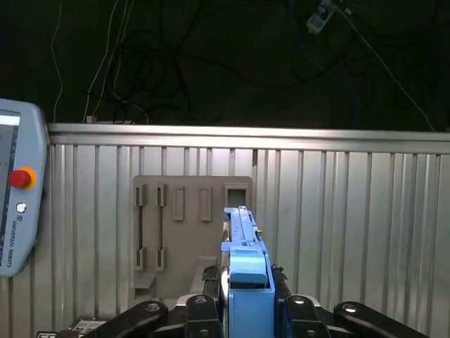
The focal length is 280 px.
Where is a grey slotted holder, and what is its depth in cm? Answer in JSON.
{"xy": [192, 218], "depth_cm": 48.1}
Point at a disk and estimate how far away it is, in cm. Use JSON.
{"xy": [239, 235], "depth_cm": 18.2}
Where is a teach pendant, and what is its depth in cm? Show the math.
Location: (16, 203)
Opposite edges: (24, 102), (24, 264)
Size in pixels = 264 - 102 = 162 px
True size ≈ 27.2 cm
Distance = focal length × true size / size in pixels = 280 × 27.2 / 162 = 47.0 cm
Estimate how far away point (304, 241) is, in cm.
48.8
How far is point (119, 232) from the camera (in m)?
0.50
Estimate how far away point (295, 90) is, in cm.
127.7
